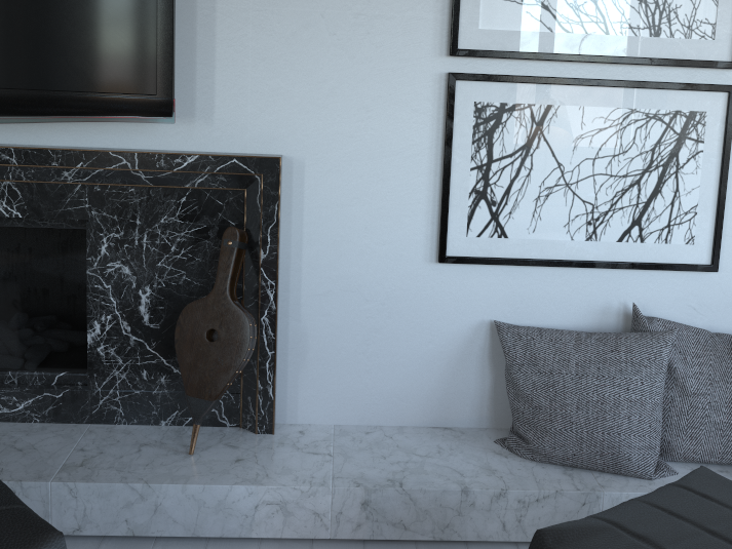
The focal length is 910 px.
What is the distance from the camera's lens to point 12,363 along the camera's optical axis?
8.46 feet

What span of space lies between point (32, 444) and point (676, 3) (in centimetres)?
206

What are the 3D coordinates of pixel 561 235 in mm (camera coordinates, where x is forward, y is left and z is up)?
(2504, -541, 108)

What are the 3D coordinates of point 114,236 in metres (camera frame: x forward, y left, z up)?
(2.46, 0.67, 0.10)

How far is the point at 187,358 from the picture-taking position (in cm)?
242

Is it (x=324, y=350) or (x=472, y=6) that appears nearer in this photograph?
(x=472, y=6)

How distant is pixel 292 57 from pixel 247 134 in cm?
24

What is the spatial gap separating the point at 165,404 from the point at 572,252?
120 cm

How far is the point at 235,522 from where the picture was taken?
7.45 ft

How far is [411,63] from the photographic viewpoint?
240cm

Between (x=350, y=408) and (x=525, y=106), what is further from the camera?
(x=350, y=408)

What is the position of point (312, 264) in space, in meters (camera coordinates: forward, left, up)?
(2.52, 0.15, 0.03)

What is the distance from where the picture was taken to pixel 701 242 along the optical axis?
99.1 inches

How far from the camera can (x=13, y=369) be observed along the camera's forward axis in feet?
8.48

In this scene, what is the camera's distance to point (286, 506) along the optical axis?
2.27 metres

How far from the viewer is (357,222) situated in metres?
2.50

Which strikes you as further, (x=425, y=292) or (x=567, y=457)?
(x=425, y=292)

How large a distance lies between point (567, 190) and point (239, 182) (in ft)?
2.92

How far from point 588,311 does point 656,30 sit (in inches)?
31.4

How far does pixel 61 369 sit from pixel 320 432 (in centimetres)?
74

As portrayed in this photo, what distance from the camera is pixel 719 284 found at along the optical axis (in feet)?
8.41
